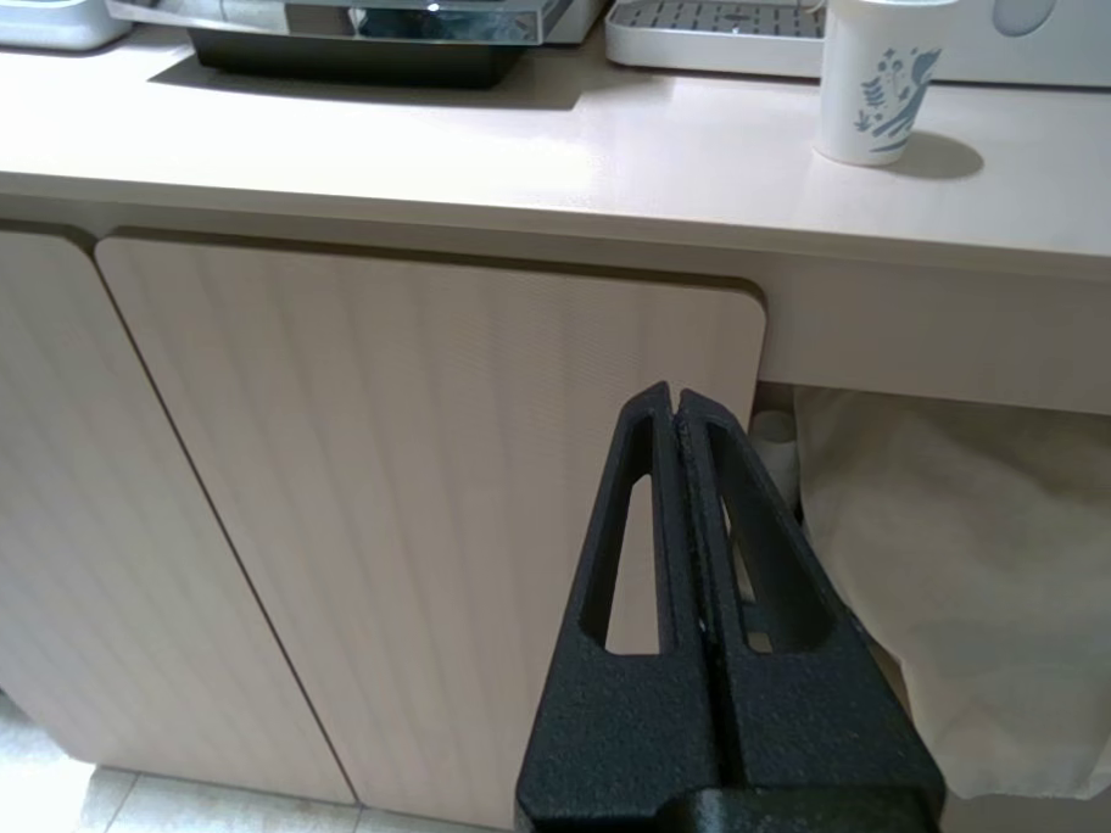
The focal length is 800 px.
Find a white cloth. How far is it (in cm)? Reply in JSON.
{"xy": [1106, 570], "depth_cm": 68.7}
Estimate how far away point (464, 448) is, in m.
0.54
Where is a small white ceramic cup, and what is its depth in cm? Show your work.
Location: (883, 59)
Edge pixels: (822, 75), (927, 84)
Size in pixels = √((927 − 822)² + (84 − 75)²) = 105 px
Physical size ≈ 5.7 cm
Depth = focal length × physical size / size in pixels = 800 × 5.7 / 105 = 43.4 cm
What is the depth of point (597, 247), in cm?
43.6
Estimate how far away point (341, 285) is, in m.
0.46
